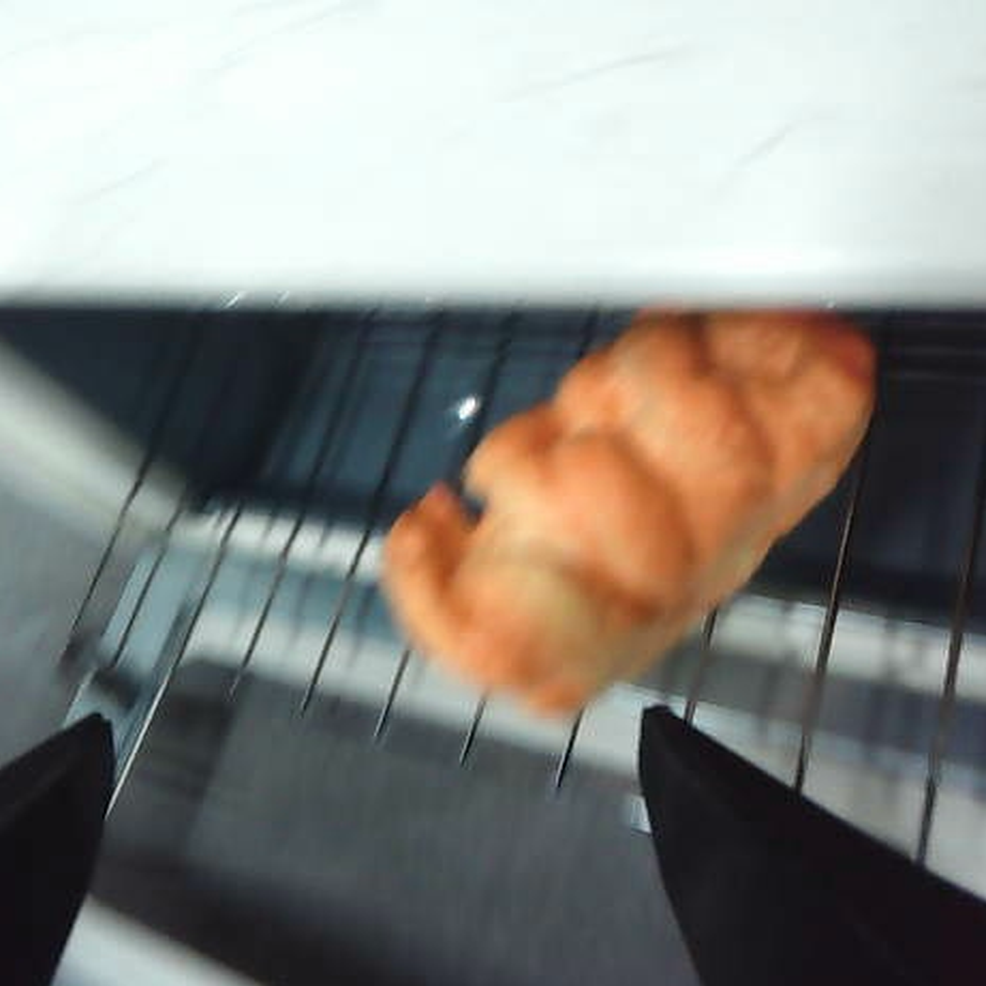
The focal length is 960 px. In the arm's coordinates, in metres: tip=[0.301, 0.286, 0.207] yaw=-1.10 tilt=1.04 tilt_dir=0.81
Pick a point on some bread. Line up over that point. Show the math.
Bread: pixel (636, 503)
Going straight down, the gripper lands at: (706, 946)
Offset right in the image ~ 0.027 m (measured parallel to the ground, though from here the point appears left of the landing spot)
Offset up in the image ~ 0.057 m
Image right, in the arm's axes = (cos(yaw), sin(yaw)) = (cos(-1.10), sin(-1.10)) = (0.454, -0.891)
Image up, in the arm's axes = (-sin(yaw), cos(yaw)) = (0.891, 0.454)
Move = offset right * image right + offset up * image up = 0.027 * (0.454, -0.891) + 0.057 * (0.891, 0.454) = (0.063, 0.002) m
Goal = tip + move = (0.301, 0.286) + (0.063, 0.002) = (0.364, 0.288) m
Distance to move = sqrt(0.063**2 + 0.002**2) = 0.063 m
Lined up before moving (within 0.02 m)? 0.063 >= 0.02, so no
